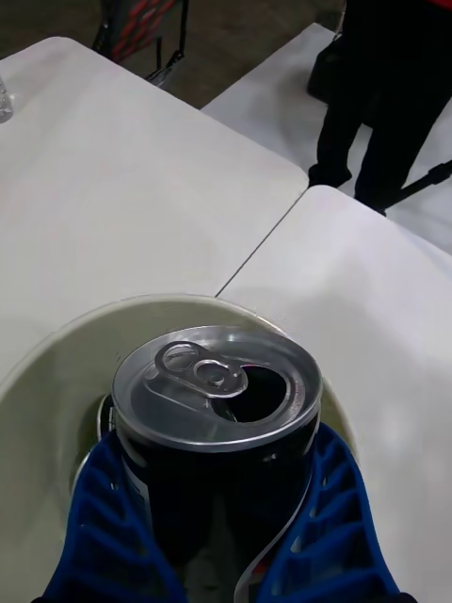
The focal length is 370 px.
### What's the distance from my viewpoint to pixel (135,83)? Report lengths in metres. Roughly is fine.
0.70 metres

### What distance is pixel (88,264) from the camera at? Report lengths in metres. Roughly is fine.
0.50 metres

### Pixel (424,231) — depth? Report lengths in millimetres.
1736 millimetres

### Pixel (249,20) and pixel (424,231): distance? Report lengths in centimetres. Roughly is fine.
174 centimetres

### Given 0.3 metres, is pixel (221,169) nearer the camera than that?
No

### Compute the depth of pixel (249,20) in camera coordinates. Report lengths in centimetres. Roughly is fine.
230 centimetres

